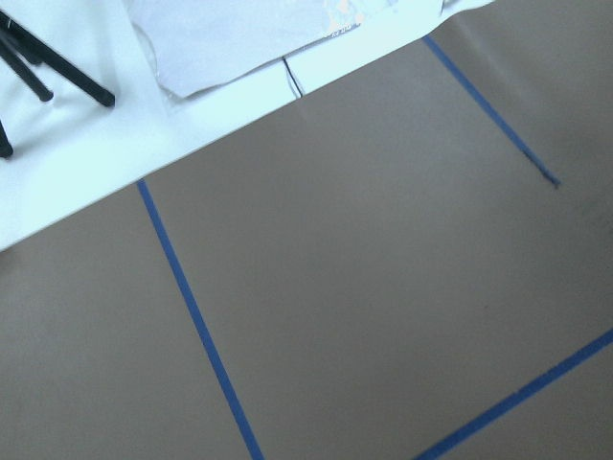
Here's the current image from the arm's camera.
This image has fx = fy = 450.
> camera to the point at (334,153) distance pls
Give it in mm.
Roughly 486 mm.
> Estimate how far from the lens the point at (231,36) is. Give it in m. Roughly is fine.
Roughly 0.63 m.
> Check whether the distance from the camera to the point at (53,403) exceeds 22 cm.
Yes.
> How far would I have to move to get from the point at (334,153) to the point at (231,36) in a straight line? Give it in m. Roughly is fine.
Roughly 0.28 m.
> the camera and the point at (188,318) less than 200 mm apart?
No.
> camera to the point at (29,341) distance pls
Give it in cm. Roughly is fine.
Roughly 44 cm.
